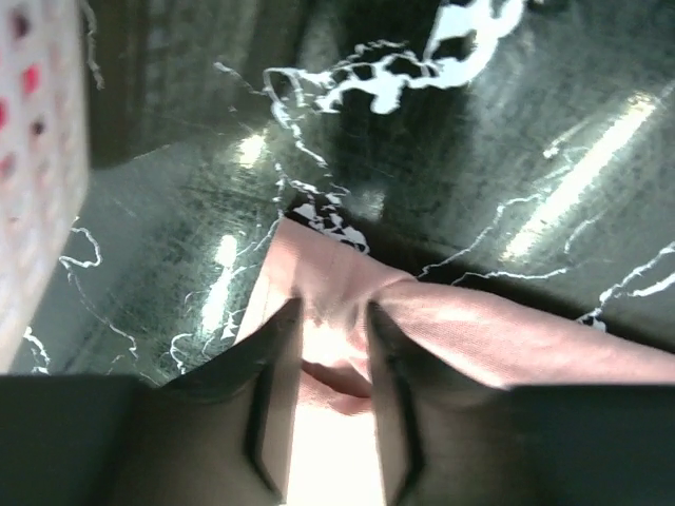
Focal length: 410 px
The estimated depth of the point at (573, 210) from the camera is 0.122m.
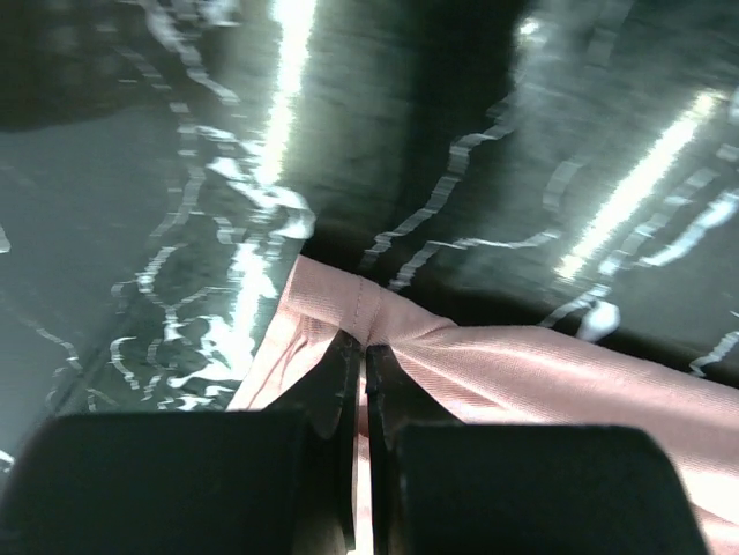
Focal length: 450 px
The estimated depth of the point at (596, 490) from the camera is 0.031m.
